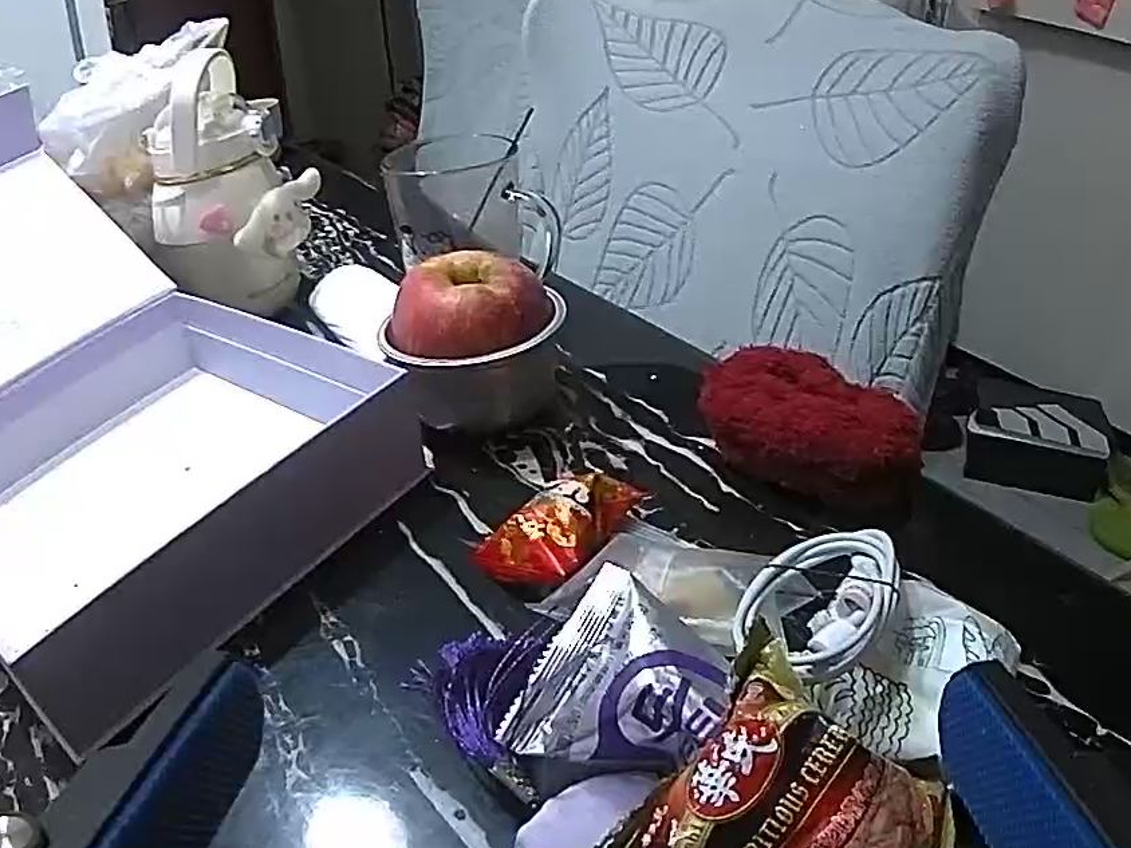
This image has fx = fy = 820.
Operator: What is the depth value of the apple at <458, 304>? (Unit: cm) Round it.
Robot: 38 centimetres.
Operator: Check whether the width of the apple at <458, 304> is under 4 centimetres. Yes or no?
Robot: No.
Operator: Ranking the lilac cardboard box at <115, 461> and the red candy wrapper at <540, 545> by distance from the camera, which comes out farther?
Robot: The lilac cardboard box.
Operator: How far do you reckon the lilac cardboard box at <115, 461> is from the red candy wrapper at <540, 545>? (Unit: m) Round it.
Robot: 0.27 metres.
